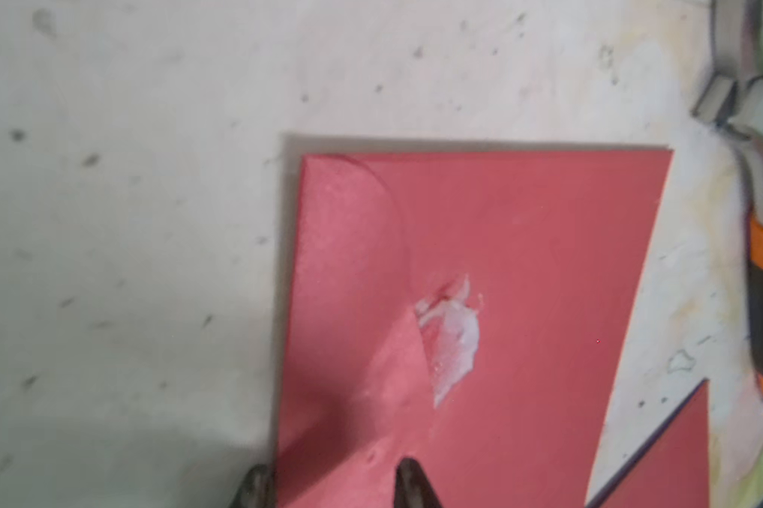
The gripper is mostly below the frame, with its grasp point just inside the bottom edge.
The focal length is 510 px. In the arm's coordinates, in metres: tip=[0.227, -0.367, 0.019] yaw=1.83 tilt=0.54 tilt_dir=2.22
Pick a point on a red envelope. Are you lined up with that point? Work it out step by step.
Red envelope: pixel (472, 260)
Spot straight below the gripper: (319, 469)
Gap right in the image ≈ 0.036 m
Gap up in the image ≈ 0.035 m
Image right, in the arm's axes = (cos(yaw), sin(yaw)) = (cos(1.83), sin(1.83)) = (-0.256, 0.967)
Image up, in the arm's axes = (-sin(yaw), cos(yaw)) = (-0.967, -0.256)
Move = gap right · image right + gap up · image up = 0.036 · (-0.256, 0.967) + 0.035 · (-0.967, -0.256) = (-0.043, 0.026) m
New position = tip + move = (0.227, -0.367) + (-0.043, 0.026) = (0.184, -0.341) m
Distance to move = √((-0.043)² + 0.026²) = 0.050 m
Lined up (within 0.02 m)? 0.050 ≥ 0.02, so no
